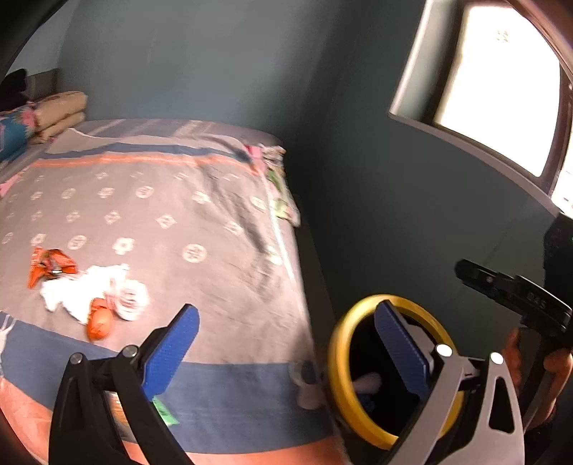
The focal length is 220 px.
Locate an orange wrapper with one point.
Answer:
(52, 267)

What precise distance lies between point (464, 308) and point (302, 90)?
1.591 metres

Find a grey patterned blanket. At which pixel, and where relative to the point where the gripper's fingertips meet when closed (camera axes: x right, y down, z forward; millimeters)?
(172, 214), offset (-269, -102, 336)

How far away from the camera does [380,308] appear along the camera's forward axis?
106 millimetres

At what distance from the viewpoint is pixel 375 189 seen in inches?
32.17

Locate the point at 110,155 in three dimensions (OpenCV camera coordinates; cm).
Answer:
(-65.1, -32.4, 57.1)

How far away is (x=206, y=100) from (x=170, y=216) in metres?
1.311

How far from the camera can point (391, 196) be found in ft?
2.326

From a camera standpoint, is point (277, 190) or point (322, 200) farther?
point (322, 200)

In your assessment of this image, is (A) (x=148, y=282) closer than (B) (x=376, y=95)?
Yes

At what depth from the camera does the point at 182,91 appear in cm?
119.4

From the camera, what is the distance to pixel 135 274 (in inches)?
12.87

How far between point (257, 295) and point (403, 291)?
459 millimetres

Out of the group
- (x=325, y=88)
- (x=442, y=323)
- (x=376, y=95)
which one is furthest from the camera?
(x=325, y=88)

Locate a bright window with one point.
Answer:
[498, 86]

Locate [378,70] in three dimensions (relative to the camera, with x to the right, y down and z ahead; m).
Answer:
(0.475, -0.898, 0.804)

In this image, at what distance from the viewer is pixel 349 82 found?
112.7 centimetres

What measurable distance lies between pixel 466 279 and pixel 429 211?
46.9 centimetres

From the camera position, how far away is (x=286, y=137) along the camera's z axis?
1537mm

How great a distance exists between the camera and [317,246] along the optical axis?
1.311 meters
